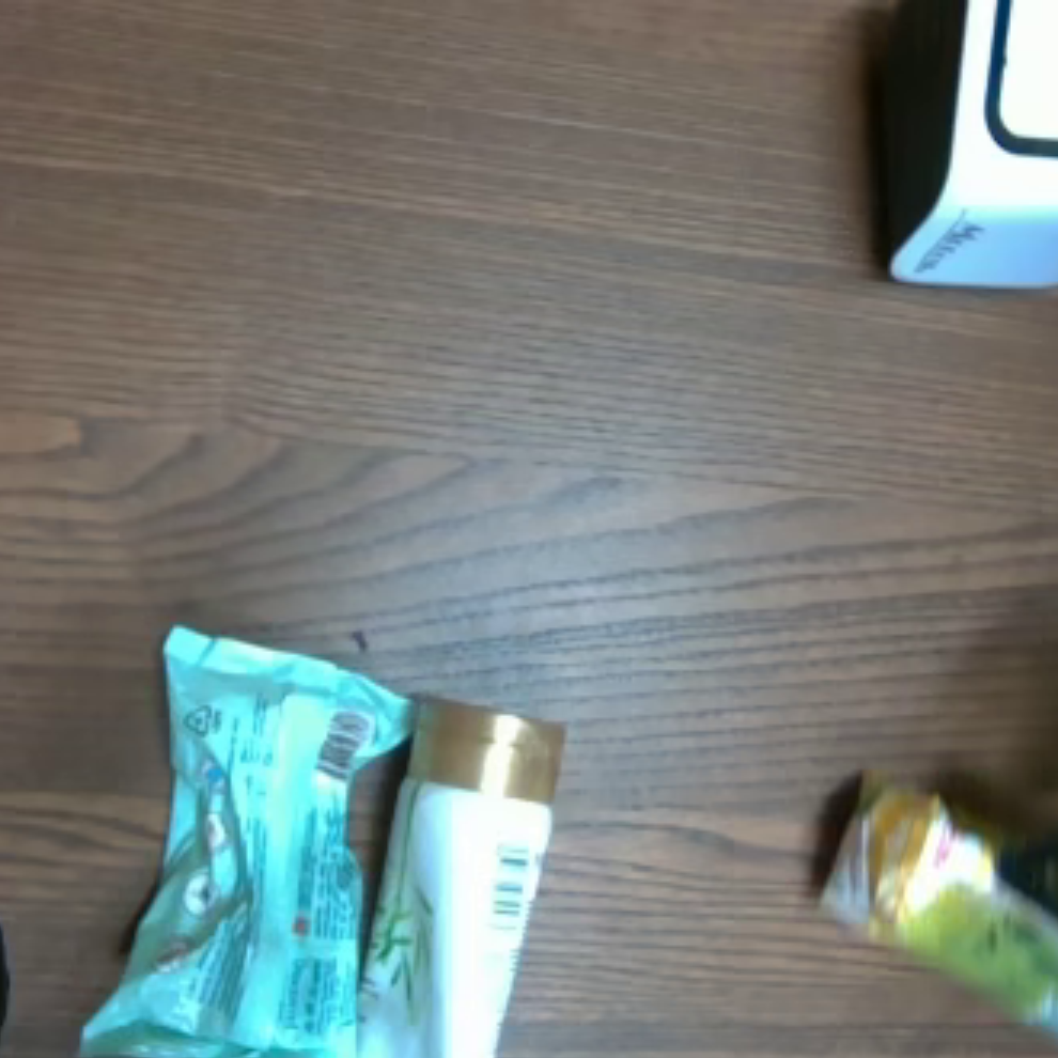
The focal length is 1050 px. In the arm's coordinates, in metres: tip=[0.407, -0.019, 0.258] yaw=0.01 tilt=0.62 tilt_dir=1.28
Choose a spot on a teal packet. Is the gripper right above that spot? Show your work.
Teal packet: pixel (232, 995)
Where the gripper would land: (368, 784)
Offset right in the image: about -0.039 m
Offset up in the image: about -0.060 m
Image right, in the arm's axes = (cos(yaw), sin(yaw)) = (cos(0.01), sin(0.01)) = (1.000, 0.010)
Image up, in the arm's axes = (-sin(yaw), cos(yaw)) = (-0.010, 1.000)
Move = offset right * image right + offset up * image up = -0.039 * (1.000, 0.010) + (-0.060) * (-0.010, 1.000) = (-0.038, -0.060) m
Goal = tip + move = (0.407, -0.019) + (-0.038, -0.060) = (0.369, -0.079) m
Length of the move = sqrt((-0.038)^2 + (-0.060)^2) = 0.071 m
Lined up (within 0.02 m)? 0.071 >= 0.02, so no
